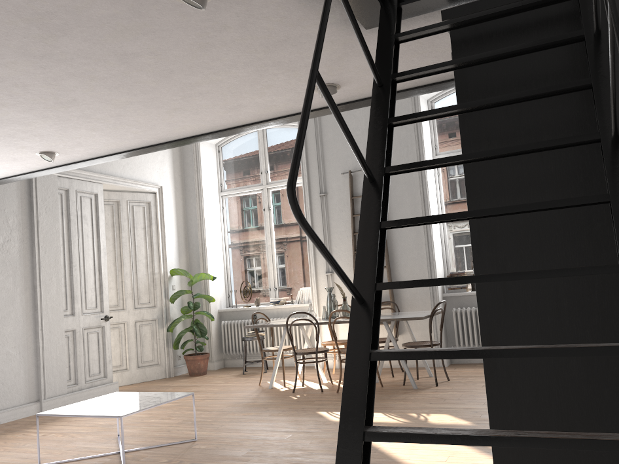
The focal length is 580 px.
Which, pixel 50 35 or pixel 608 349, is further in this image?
pixel 50 35

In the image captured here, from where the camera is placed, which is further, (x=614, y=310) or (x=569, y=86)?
(x=614, y=310)

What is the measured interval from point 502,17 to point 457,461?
2.70 m

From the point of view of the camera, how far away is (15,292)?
649 centimetres

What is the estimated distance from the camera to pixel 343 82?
3.69 metres

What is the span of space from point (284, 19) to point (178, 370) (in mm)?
7104

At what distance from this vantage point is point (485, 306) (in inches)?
97.6

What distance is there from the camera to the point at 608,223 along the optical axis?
2301 mm

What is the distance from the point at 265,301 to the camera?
30.8 feet

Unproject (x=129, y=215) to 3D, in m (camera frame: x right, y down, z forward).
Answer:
(-2.67, -0.24, 8.61)

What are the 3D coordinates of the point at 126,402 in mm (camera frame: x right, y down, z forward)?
(-1454, 1353, 4584)

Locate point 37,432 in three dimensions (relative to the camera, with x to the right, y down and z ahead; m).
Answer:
(-2.06, 1.52, 4.37)

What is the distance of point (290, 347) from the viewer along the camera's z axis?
724 cm

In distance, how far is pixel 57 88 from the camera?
11.2 ft

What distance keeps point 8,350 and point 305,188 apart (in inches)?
174

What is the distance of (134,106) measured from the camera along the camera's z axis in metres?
3.83

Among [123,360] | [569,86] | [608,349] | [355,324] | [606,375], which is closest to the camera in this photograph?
[608,349]

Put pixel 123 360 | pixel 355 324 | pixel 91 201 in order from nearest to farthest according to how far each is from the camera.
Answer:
pixel 355 324, pixel 91 201, pixel 123 360

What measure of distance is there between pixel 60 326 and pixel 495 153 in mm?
6339

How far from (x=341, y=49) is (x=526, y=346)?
206 cm

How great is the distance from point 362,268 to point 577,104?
1.18m

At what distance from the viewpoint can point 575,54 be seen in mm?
2386

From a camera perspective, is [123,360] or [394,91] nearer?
[394,91]
